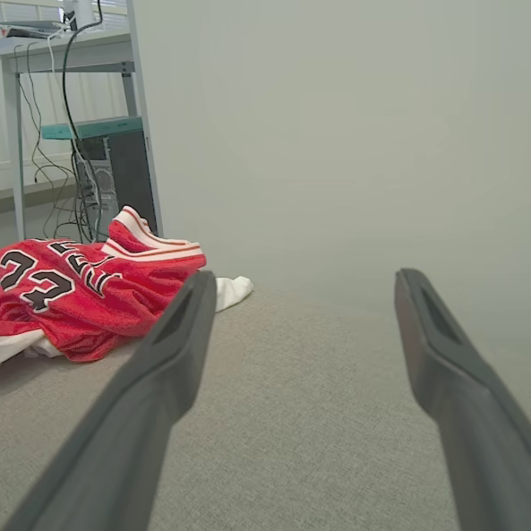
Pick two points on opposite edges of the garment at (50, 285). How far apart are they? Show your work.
True span ~ 12.8 cm
Edge pixels: (35, 239), (75, 360)
Span in the image = sqrt((75 - 35)**2 + (360 - 239)**2) = 127 px
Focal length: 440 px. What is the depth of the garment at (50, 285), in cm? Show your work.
Distance = focal length * true span / span in the image = 440 * 12.8 / 127 = 44.3 cm
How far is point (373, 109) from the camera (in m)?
0.743
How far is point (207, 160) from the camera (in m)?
1.014
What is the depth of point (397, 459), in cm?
28.4
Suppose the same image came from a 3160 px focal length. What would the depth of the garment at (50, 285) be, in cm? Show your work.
Distance = focal length * true span / span in the image = 3160 * 12.8 / 127 = 318.5 cm
